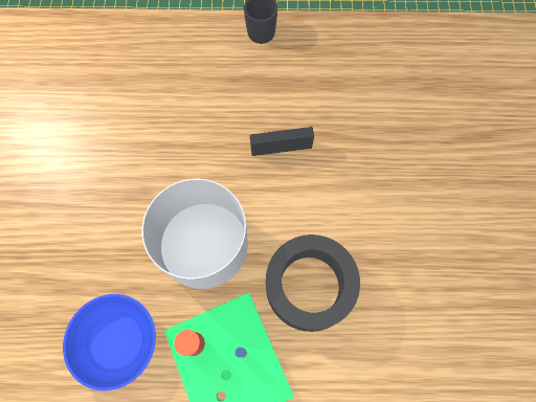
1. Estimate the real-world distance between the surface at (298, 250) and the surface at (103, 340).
26.9 cm.
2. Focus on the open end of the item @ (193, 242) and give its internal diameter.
11.8 cm.
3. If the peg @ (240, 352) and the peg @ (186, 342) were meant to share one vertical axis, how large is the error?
6.2 cm.
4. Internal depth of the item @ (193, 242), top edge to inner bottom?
8.8 cm.
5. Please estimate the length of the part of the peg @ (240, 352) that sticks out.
4.3 cm.
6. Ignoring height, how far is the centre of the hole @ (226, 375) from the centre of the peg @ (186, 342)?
5.5 cm.
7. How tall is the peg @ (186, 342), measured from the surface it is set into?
4.7 cm.
